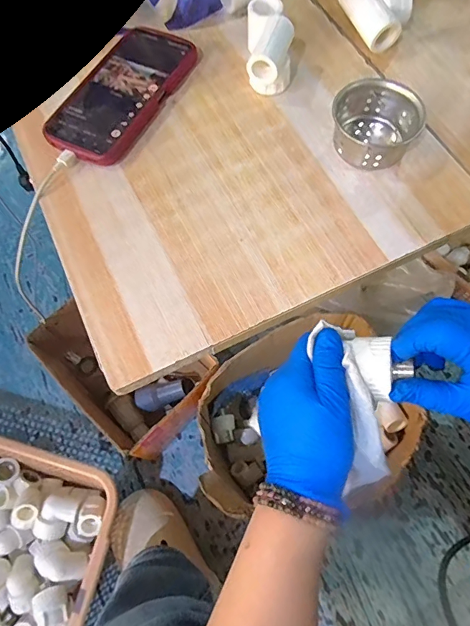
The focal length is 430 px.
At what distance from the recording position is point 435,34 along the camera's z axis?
17.87 inches

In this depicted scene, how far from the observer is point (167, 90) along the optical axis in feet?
1.377

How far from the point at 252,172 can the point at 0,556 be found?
0.683m

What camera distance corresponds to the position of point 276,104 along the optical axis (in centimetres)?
41.5

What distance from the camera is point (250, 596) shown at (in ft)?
0.800

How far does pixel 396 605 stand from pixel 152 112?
75.2cm

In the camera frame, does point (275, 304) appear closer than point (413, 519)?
Yes

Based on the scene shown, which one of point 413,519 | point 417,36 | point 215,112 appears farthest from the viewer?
point 413,519

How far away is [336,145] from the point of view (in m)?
0.387

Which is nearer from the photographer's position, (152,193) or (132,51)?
(152,193)

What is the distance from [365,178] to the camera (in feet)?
1.237

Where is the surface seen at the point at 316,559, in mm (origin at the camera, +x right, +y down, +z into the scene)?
(48, 147, 256)

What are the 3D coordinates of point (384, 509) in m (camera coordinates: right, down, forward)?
(0.237, 0.312, 0.683)

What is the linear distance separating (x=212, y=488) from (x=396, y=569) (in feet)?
1.105

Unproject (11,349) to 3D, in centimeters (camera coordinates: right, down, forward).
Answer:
(-44.0, 7.3, 84.7)

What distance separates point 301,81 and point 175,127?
132 mm

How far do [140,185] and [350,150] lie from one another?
0.623 ft

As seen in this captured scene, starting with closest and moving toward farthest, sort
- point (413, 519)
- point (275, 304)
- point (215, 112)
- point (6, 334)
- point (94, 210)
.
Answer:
1. point (275, 304)
2. point (94, 210)
3. point (215, 112)
4. point (413, 519)
5. point (6, 334)

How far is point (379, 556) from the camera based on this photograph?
0.678m

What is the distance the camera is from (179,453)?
748 millimetres

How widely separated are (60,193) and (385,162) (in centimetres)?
29.2

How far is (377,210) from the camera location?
1.193ft

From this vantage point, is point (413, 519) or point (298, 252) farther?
point (413, 519)
